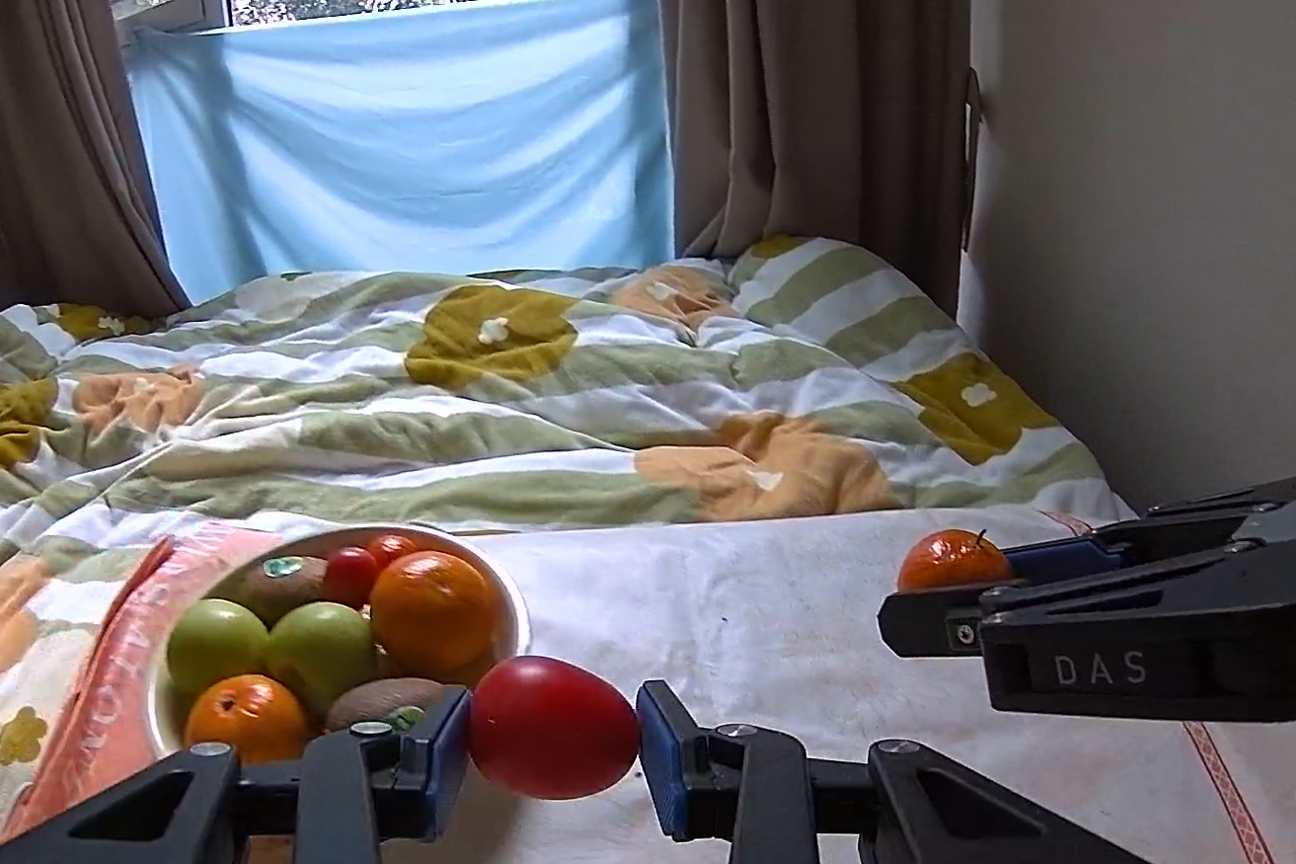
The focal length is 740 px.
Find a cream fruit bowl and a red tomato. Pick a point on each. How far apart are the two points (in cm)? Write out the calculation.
Cream fruit bowl: pixel (514, 609), depth ≈ 35.9 cm
Red tomato: pixel (555, 726), depth ≈ 13.3 cm
Gap across the image ≈ 2.0 cm
Depth gap = 35.9 − 13.3 = 22.6 cm
Total distance = √(gap across the image² + depth gap²) = √(2.0² + 22.6²) = 22.7 cm
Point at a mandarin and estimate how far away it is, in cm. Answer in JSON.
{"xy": [954, 558], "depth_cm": 18.9}
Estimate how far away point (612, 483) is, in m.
0.778
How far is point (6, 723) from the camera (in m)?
0.573
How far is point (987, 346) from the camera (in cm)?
127.2
